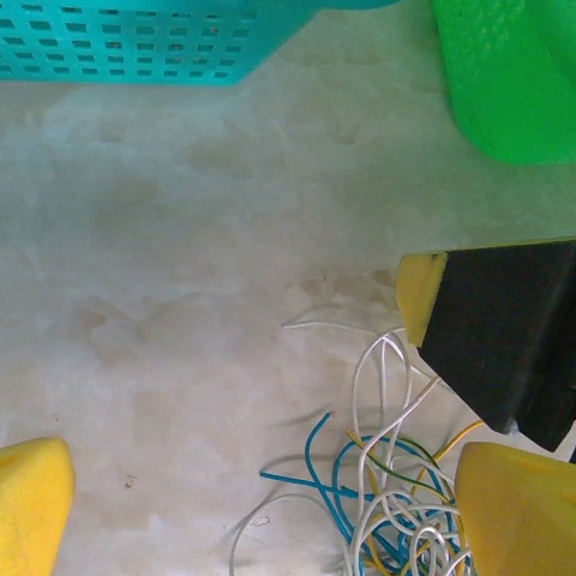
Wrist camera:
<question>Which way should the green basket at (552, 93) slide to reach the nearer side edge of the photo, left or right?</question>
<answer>right</answer>
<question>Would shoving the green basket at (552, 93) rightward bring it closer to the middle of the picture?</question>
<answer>no</answer>
